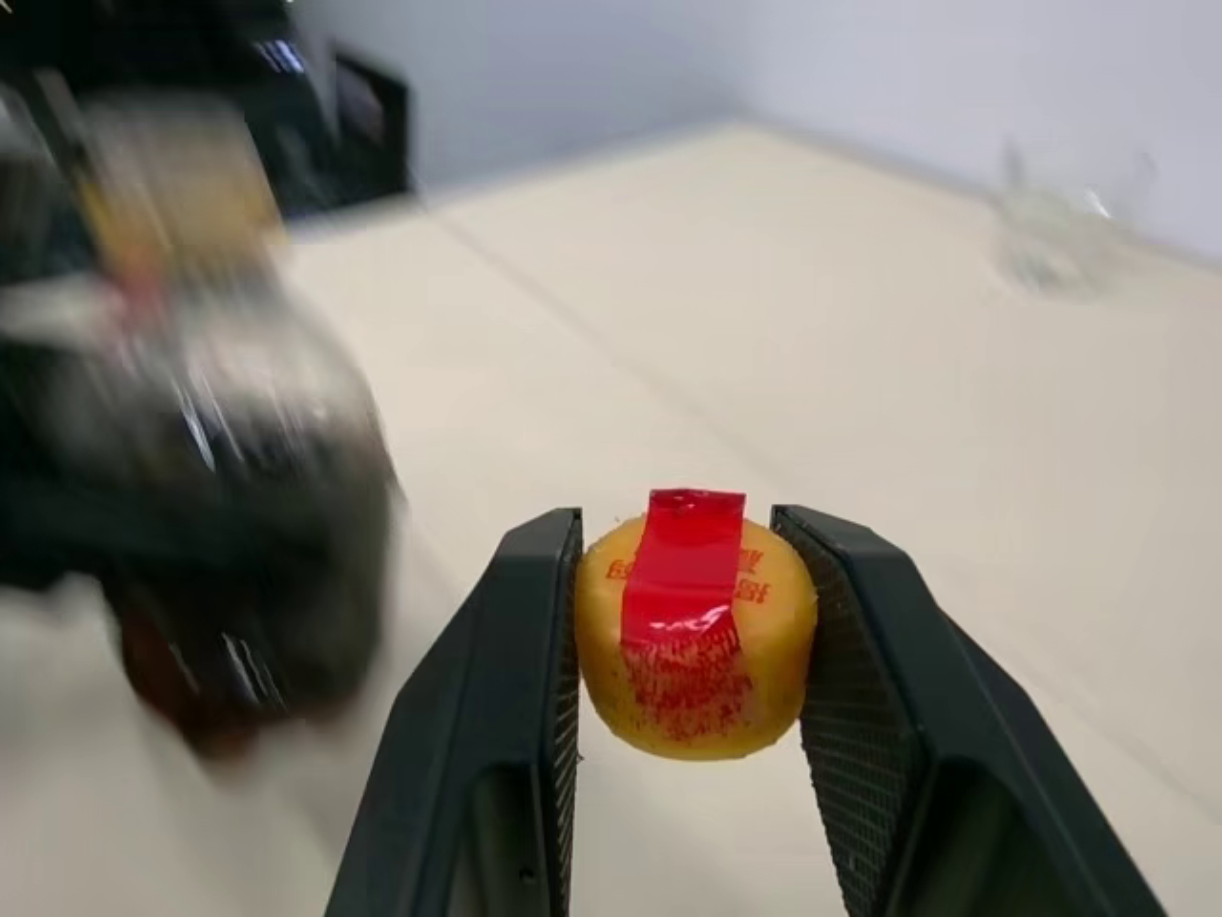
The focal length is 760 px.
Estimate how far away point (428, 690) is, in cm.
6.6
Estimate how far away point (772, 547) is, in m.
0.09
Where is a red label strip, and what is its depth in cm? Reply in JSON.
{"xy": [680, 644], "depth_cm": 7.5}
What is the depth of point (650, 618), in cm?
7.7
